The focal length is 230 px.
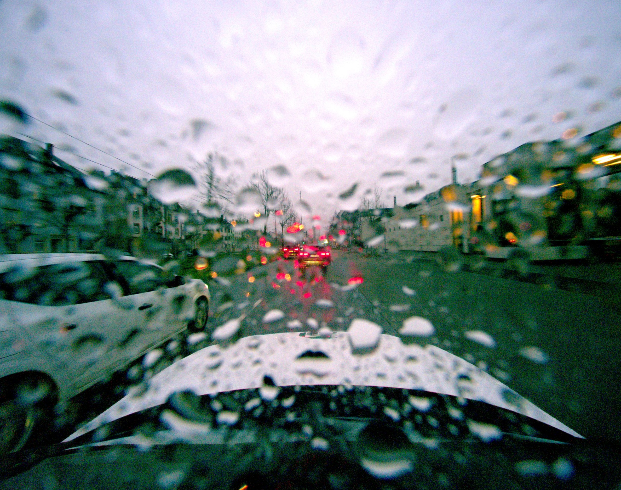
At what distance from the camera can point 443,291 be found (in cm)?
648

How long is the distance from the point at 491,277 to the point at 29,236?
10.5 metres

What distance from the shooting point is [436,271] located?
1036 centimetres

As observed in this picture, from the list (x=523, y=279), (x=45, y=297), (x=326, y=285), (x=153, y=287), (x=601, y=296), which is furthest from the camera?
(x=326, y=285)

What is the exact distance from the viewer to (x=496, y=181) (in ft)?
41.6

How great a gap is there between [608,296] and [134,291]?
884 centimetres

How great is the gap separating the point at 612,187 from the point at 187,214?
19.0 metres

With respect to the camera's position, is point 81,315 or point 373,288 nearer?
point 81,315

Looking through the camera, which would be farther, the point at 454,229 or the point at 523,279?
the point at 454,229

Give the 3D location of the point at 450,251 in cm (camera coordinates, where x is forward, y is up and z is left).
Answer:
(2168, -69, -1268)

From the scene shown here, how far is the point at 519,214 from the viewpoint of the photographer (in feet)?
36.8

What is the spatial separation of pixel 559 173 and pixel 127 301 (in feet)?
71.2

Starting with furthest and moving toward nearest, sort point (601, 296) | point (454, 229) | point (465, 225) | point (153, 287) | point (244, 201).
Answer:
point (244, 201), point (454, 229), point (465, 225), point (601, 296), point (153, 287)

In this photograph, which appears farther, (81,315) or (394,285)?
(394,285)

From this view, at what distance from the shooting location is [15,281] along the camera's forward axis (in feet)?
6.02

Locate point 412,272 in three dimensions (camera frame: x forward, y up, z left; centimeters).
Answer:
(1053, -129, -442)

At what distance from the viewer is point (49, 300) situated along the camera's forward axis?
1930mm

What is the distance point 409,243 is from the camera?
31697 millimetres

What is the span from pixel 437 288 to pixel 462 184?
1922cm

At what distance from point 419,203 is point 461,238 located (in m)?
10.1

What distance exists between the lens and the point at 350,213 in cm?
3784

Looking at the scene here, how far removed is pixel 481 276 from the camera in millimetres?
8301

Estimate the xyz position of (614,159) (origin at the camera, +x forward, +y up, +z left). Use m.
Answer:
(11.96, 4.29, -15.42)
